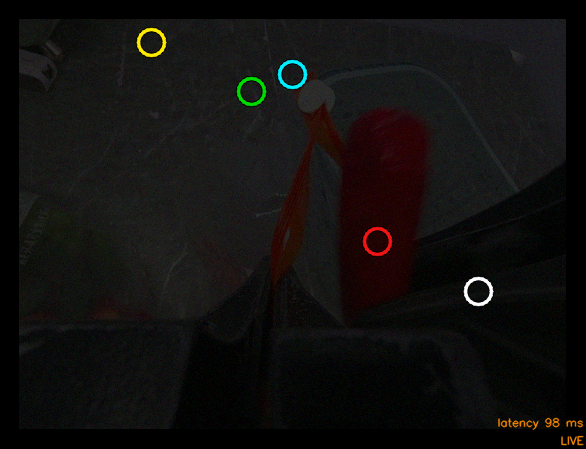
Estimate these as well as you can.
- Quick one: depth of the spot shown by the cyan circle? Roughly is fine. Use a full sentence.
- From the lens, the spot shown by the cyan circle is about 55 centimeters away.
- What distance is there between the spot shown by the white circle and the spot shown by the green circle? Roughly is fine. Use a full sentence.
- As the crow flies, the spot shown by the white circle to the spot shown by the green circle is 49 centimeters.
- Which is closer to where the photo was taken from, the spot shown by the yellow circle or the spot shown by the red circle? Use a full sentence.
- Weighing the spot shown by the yellow circle against the spot shown by the red circle for camera distance, the nearer is the spot shown by the red circle.
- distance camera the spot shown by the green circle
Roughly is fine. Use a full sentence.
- The spot shown by the green circle appears at a camera distance of 51 centimeters.
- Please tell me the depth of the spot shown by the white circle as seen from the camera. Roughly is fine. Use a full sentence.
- The spot shown by the white circle appears at a camera distance of 10 centimeters.
